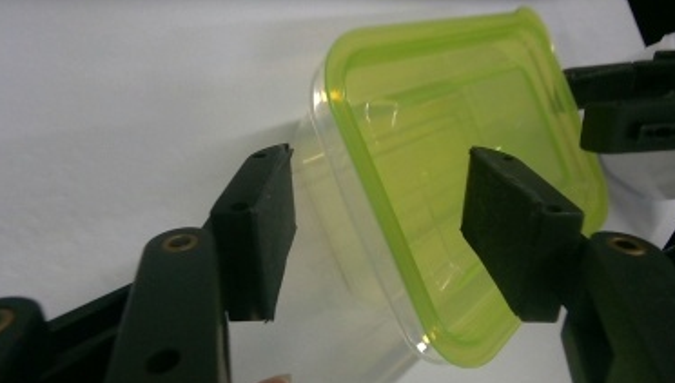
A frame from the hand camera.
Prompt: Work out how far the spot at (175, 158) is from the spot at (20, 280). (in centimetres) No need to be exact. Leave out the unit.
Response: 5

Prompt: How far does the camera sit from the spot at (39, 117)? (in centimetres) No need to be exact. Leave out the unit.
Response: 11

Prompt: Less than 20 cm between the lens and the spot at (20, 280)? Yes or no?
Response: yes

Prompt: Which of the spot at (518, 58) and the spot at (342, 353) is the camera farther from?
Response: spot at (518, 58)

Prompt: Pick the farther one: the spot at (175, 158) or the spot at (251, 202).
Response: spot at (175, 158)

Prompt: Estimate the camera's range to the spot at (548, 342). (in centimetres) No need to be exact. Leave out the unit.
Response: 22

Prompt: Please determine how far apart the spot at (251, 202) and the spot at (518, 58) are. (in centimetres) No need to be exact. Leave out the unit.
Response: 17

